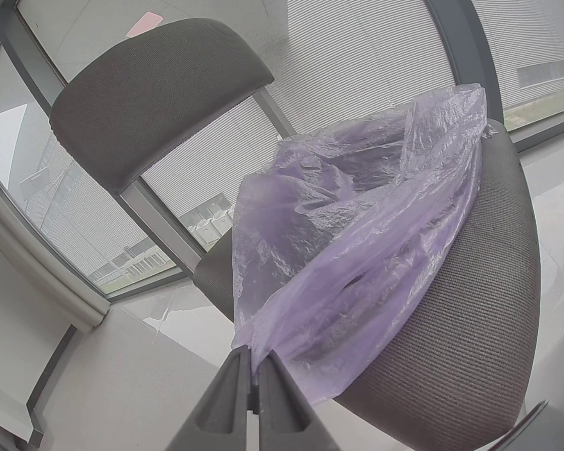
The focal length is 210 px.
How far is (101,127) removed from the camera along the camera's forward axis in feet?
0.680

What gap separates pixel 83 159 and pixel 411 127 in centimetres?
41.5

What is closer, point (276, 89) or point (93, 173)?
point (93, 173)

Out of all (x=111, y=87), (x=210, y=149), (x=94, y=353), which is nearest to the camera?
(x=111, y=87)

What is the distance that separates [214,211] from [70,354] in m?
2.051

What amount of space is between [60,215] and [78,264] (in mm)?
573

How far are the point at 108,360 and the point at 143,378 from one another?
1.644 feet

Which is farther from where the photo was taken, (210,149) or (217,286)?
(210,149)

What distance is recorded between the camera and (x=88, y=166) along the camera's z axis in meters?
0.205

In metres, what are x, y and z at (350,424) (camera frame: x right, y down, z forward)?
(0.175, 0.440, 0.354)

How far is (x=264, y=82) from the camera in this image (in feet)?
1.316

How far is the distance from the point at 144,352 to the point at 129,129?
43.00 inches

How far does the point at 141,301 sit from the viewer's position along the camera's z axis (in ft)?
4.075

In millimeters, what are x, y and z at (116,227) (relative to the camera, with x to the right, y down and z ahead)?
(-1011, -4, 1058)

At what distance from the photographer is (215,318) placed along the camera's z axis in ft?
2.687

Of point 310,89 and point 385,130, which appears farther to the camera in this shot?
point 310,89

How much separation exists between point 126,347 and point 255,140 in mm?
1324

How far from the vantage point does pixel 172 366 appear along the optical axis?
0.688 meters

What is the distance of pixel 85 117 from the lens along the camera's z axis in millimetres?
191

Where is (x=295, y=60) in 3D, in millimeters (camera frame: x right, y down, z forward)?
(64, -568, 632)

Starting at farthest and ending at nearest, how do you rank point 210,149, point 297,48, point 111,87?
point 210,149, point 297,48, point 111,87

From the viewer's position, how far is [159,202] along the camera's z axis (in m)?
0.968

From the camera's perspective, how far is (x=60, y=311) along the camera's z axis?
1.123 meters
